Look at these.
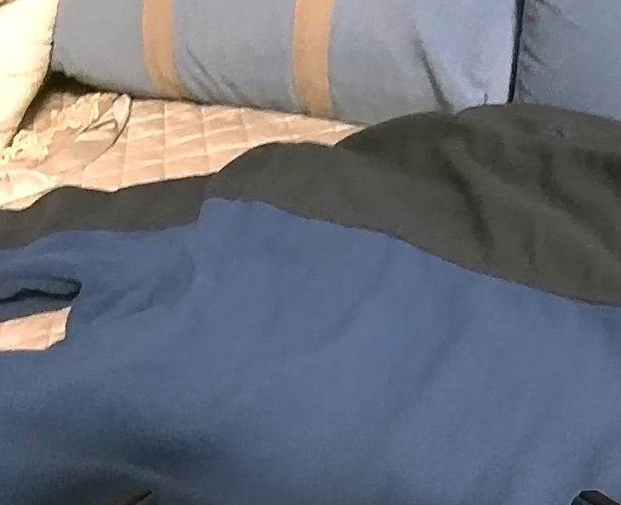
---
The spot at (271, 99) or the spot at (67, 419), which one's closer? The spot at (67, 419).
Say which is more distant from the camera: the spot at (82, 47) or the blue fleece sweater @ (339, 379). The spot at (82, 47).
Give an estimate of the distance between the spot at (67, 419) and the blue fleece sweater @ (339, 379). 13.7 centimeters.
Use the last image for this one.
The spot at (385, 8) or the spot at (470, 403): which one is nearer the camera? The spot at (470, 403).
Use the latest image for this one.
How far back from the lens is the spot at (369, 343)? 32.0 centimeters.
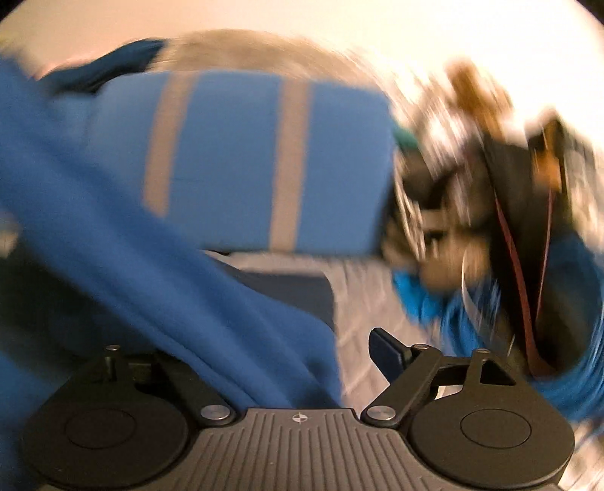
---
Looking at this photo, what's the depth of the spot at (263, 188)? 38.5 centimeters.
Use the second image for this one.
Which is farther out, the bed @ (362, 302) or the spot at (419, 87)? The spot at (419, 87).
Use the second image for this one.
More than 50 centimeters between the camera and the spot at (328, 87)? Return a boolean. False
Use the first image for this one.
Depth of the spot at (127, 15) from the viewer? 64.5 centimeters.
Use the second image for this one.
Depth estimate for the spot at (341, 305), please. 37.5 centimeters.
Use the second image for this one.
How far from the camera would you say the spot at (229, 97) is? 35.4 centimeters.
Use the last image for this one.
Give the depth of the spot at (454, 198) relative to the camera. 36.7 centimeters.
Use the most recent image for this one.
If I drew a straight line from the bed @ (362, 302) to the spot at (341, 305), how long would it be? 3.5 centimeters.
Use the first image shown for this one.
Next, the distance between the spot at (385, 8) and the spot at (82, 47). 37.4 centimeters.
